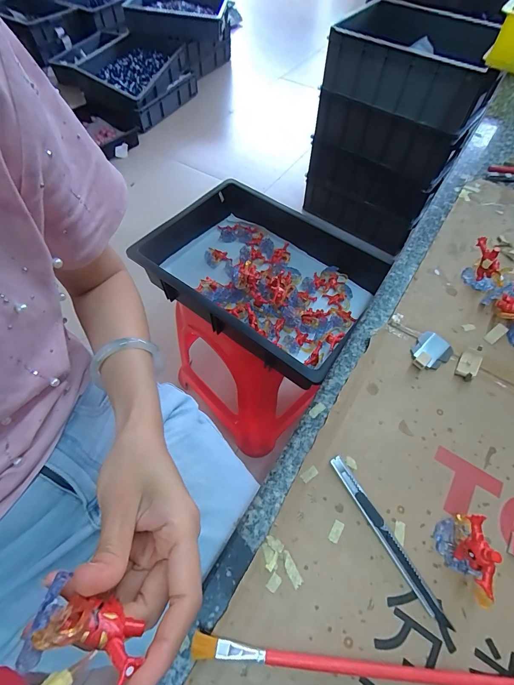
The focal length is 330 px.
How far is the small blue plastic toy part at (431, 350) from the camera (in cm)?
34.1
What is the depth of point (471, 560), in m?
0.222
